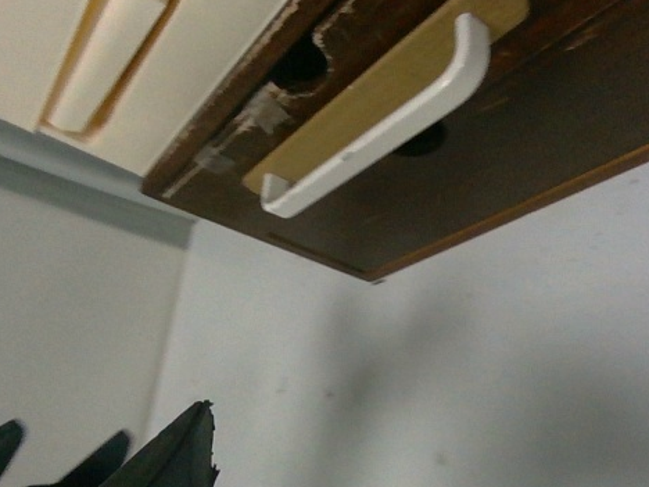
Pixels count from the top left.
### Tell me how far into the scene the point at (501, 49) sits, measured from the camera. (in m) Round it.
0.24

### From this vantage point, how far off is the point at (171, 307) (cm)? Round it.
90

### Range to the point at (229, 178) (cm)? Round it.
36

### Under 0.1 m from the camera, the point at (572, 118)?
No

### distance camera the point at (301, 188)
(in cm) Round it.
30

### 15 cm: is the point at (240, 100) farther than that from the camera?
Yes

